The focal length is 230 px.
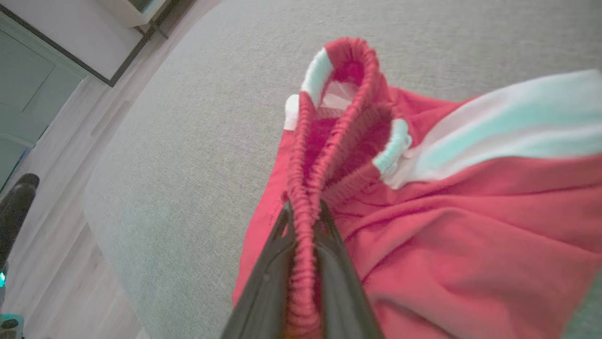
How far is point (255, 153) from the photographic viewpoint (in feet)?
0.683

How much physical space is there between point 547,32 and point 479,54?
0.130ft

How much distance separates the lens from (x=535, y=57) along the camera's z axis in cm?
12.8

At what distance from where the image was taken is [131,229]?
0.282m

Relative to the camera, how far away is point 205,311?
183 millimetres

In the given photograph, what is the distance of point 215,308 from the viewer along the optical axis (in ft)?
0.588

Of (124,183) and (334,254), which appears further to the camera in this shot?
(124,183)

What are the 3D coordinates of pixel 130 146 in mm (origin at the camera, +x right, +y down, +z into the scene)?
(-276, -67, 367)

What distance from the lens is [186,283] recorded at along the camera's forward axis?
20.4 centimetres

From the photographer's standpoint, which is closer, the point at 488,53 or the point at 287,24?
the point at 488,53

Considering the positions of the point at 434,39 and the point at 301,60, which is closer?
the point at 434,39

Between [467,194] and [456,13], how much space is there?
154 millimetres

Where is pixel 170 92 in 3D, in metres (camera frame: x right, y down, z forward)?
(-0.208, -0.152, 0.364)

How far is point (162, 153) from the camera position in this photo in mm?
297

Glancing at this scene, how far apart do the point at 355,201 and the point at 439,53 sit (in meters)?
0.127

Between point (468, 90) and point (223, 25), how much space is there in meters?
0.400

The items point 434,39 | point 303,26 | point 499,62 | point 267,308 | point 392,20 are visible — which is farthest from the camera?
point 303,26

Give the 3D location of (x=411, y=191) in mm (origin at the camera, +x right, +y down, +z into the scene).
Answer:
(55, 2, 114)

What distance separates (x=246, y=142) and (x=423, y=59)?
0.158m

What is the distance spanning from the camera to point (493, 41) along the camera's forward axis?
0.144 m

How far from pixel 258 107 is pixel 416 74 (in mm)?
142

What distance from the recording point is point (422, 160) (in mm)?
115

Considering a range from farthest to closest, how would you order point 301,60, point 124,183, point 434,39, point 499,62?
point 124,183
point 301,60
point 434,39
point 499,62
